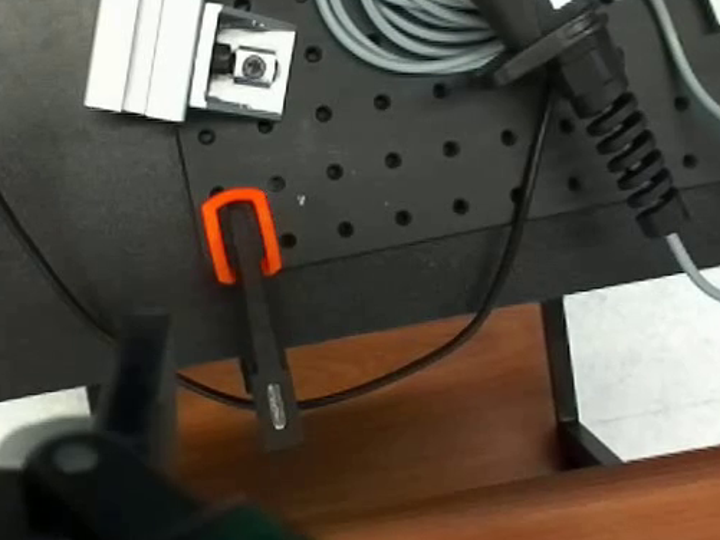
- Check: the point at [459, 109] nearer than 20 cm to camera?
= No
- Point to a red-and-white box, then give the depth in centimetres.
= Not in the image
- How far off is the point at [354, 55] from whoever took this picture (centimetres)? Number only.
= 47.7
